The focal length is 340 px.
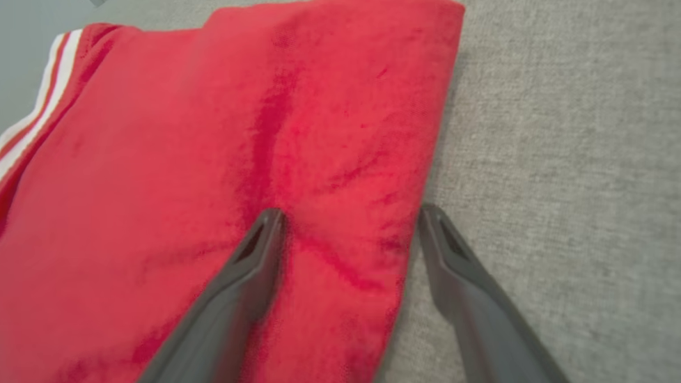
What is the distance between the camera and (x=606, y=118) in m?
0.089

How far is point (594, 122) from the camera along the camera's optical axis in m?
0.089

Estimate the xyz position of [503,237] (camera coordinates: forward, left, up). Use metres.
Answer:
(0.083, -0.040, -0.011)

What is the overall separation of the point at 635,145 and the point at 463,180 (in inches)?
1.62

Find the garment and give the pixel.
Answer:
(207, 184)

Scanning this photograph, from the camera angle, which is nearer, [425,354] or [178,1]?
[425,354]

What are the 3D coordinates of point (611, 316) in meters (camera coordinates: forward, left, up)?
(0.068, -0.055, -0.025)

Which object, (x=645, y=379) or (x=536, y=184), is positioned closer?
(x=645, y=379)

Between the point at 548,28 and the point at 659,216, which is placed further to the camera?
the point at 548,28

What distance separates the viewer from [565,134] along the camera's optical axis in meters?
0.090

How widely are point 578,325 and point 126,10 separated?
438 mm

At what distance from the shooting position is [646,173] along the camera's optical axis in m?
0.078

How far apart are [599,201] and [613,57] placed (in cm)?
4.9

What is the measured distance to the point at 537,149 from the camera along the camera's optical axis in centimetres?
9.1

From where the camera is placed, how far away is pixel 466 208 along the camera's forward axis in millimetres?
90

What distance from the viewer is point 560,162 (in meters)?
0.087

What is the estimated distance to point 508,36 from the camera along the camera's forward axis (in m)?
0.116

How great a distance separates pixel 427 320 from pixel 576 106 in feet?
0.232
